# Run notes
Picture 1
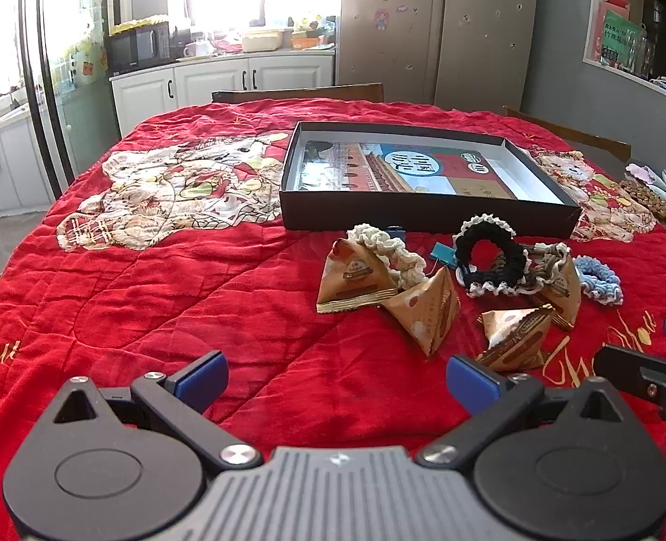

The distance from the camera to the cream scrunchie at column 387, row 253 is 23.8 centimetres.
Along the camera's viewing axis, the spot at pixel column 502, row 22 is 114.5 centimetres out.
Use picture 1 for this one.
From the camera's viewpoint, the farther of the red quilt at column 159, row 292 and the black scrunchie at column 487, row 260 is the black scrunchie.
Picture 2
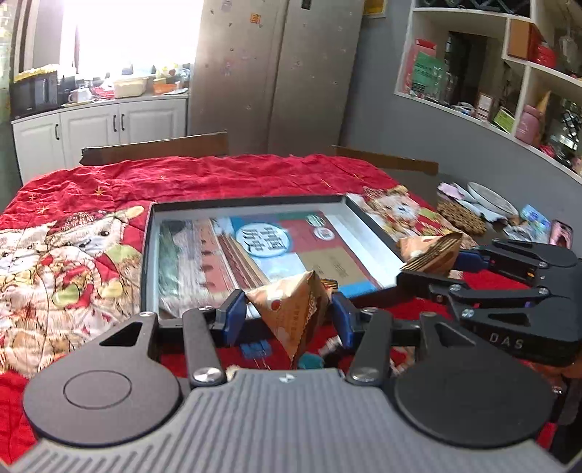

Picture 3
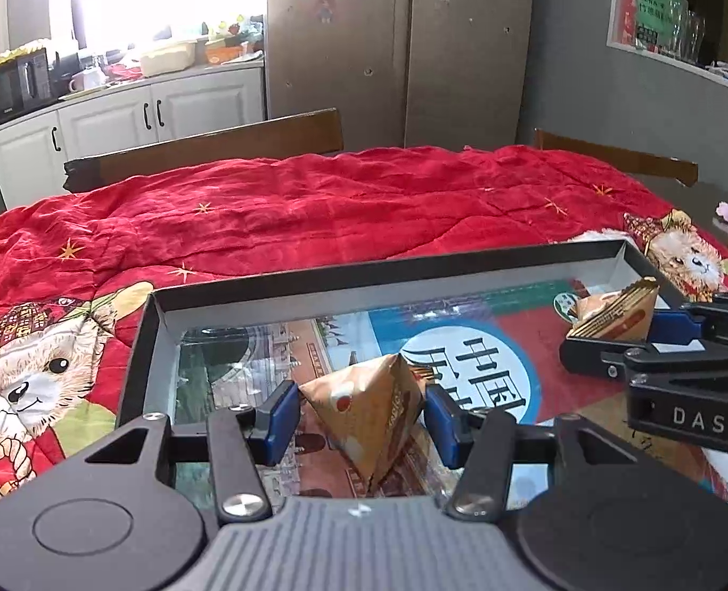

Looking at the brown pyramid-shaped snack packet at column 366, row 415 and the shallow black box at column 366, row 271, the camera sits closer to the brown pyramid-shaped snack packet.
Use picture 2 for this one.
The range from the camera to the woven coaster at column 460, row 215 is 62.0 centimetres.
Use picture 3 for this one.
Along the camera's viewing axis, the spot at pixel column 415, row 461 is 15.9 centimetres out.
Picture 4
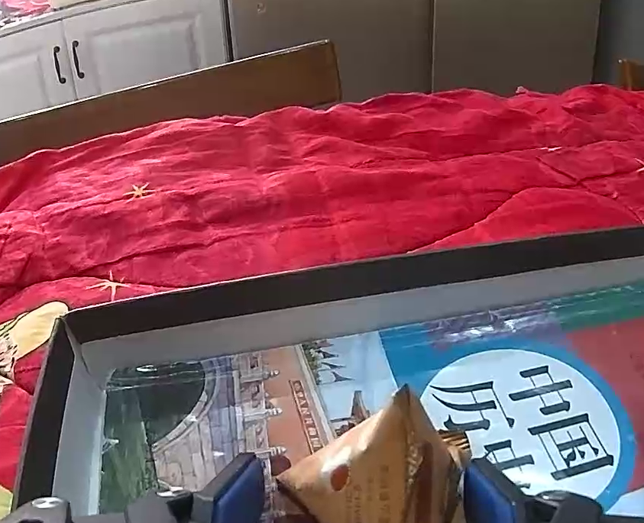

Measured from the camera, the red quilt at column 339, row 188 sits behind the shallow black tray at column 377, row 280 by 11.9 centimetres.
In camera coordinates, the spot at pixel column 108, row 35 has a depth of 143.9 centimetres.
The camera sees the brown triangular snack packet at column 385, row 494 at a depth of 12.3 centimetres.
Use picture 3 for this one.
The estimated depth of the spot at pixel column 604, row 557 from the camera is 4.1 centimetres.
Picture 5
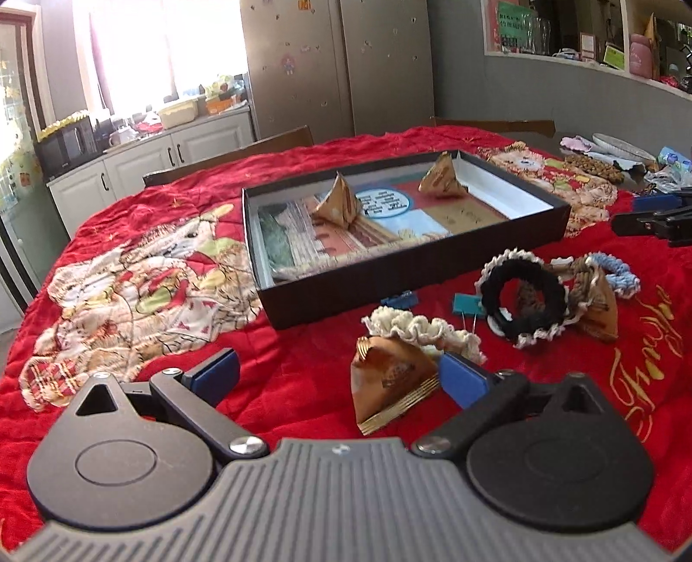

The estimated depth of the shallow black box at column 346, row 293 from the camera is 23.7 centimetres.
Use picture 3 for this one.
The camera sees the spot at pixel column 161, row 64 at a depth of 129.1 centimetres.
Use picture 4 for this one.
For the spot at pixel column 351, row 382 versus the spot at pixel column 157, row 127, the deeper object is the spot at pixel column 157, row 127.
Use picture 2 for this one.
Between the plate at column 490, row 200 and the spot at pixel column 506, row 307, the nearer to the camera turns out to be the spot at pixel column 506, row 307.
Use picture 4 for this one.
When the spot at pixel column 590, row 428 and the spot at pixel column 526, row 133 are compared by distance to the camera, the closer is the spot at pixel column 590, row 428.
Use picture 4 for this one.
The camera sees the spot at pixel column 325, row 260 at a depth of 28.0 centimetres.
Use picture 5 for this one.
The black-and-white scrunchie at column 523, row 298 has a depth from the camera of 21.9 centimetres.
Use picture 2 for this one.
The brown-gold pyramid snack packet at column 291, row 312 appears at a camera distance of 13.0 centimetres.
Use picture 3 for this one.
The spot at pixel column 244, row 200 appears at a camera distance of 34.9 centimetres.
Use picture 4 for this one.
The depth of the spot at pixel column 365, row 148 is 38.3 centimetres.
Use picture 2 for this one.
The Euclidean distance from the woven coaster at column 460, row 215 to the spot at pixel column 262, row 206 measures 53.9 centimetres.
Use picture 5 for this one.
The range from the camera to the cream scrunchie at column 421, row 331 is 16.2 centimetres.
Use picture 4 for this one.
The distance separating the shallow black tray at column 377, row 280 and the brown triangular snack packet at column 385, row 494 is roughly 10.1 centimetres.
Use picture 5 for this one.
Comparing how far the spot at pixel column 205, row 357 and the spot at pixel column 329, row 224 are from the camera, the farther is the spot at pixel column 329, row 224.
